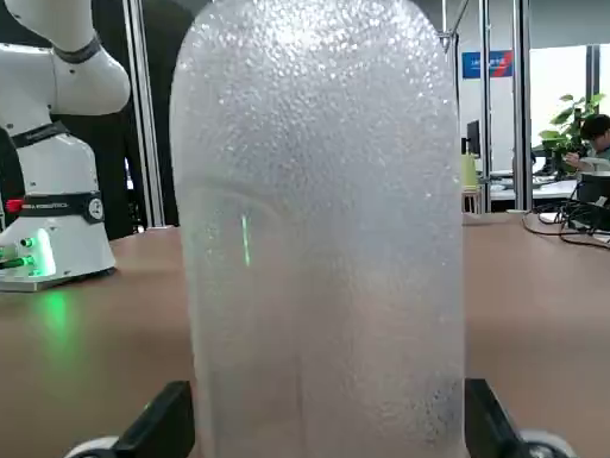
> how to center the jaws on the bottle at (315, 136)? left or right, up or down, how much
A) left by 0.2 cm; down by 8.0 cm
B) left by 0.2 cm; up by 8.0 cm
B
